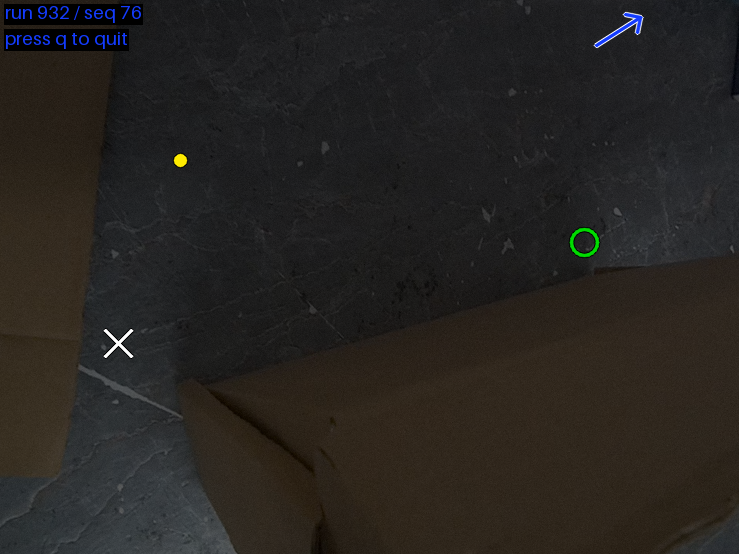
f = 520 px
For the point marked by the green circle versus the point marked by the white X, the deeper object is the point marked by the green circle.
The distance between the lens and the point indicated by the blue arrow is 40 cm.
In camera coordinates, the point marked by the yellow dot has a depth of 24 cm.
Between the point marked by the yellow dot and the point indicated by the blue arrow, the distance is 35 cm.
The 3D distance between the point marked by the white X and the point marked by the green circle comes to 30 cm.
